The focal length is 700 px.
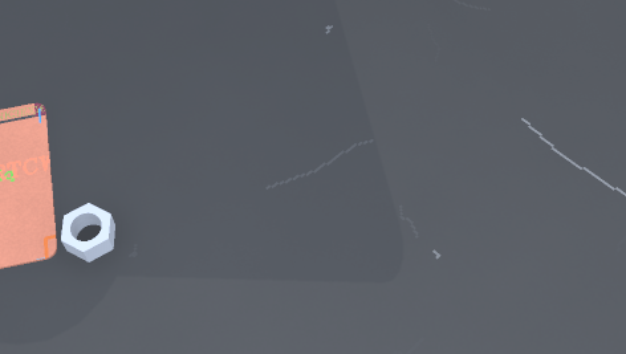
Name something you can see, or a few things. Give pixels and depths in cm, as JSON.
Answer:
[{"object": "nut", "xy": [84, 220], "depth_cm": 18.6}]

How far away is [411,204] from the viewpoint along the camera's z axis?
19.7 cm

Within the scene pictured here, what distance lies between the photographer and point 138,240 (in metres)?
0.19

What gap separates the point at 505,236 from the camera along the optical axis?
19.4 centimetres

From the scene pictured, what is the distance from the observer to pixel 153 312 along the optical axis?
177mm

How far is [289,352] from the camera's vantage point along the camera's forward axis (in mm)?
174

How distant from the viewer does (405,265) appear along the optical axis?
0.616ft
